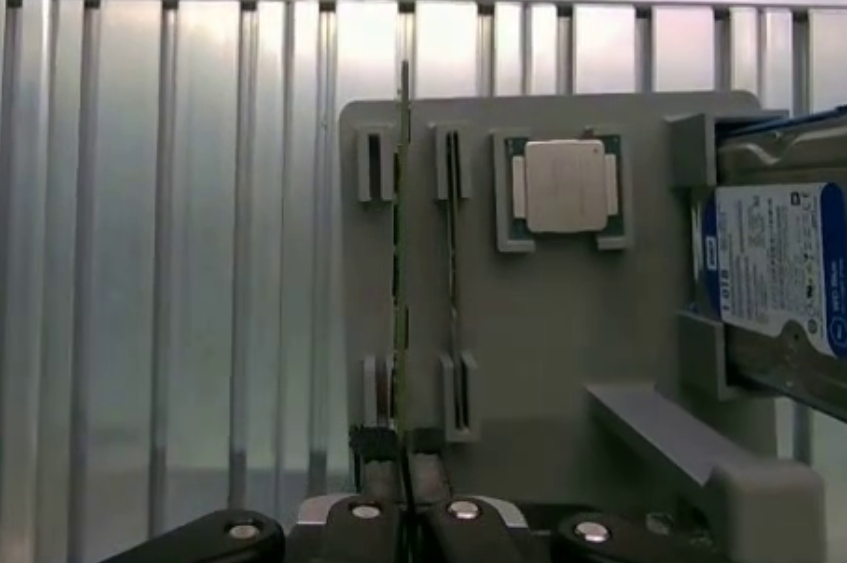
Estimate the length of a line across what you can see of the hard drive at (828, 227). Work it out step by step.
Actual size ≈ 10.3 cm
Opposite edges: (828, 114), (828, 412)
Size in pixels = 412 - 114 = 298 px
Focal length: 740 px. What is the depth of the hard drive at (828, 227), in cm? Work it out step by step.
Depth = focal length · actual size / size in pixels = 740 · 10.3 / 298 = 25.6 cm
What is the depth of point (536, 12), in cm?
37.0
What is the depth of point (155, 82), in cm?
36.5
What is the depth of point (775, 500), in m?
0.217
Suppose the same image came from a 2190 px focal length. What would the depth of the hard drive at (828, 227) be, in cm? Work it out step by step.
Depth = focal length · actual size / size in pixels = 2190 · 10.3 / 298 = 75.7 cm
